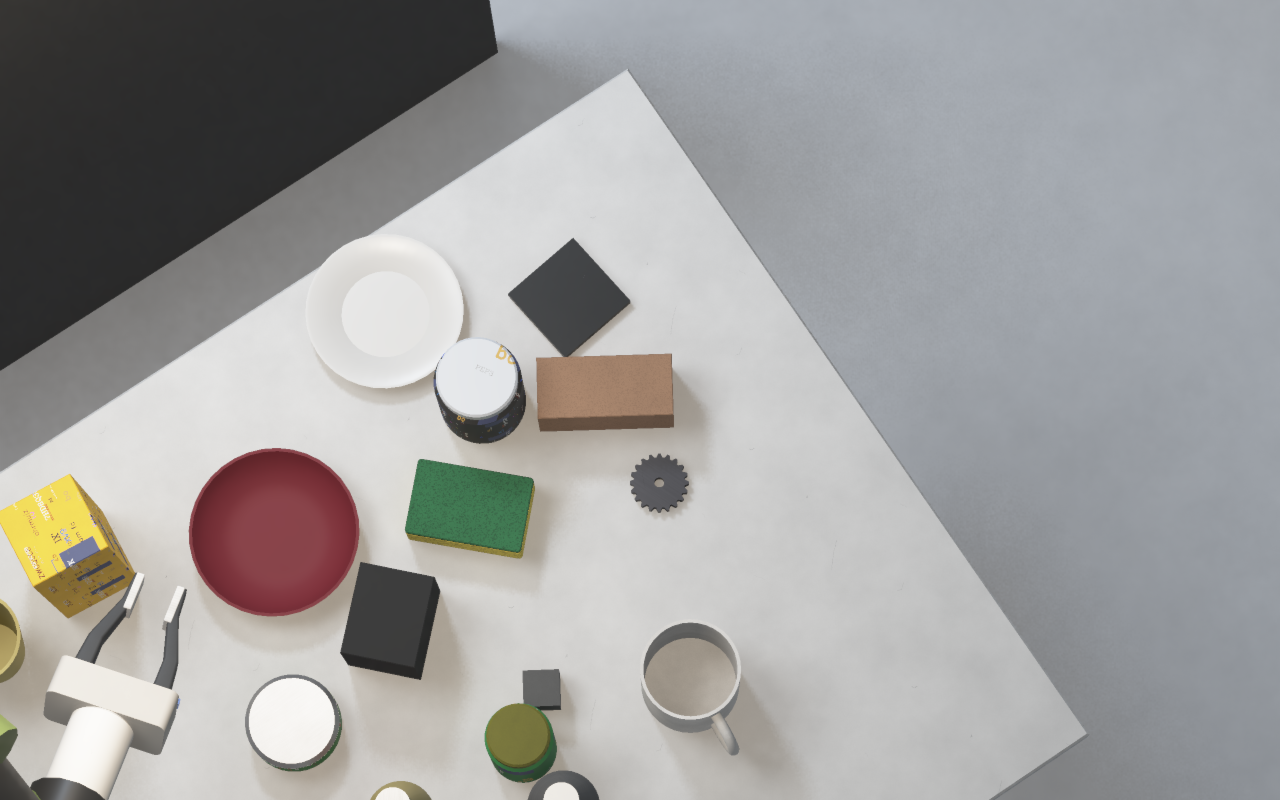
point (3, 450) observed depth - 4.28 metres
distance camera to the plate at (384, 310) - 3.47 metres
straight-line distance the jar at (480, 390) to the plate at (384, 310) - 0.18 metres
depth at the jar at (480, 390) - 3.35 metres
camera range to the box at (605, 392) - 3.40 metres
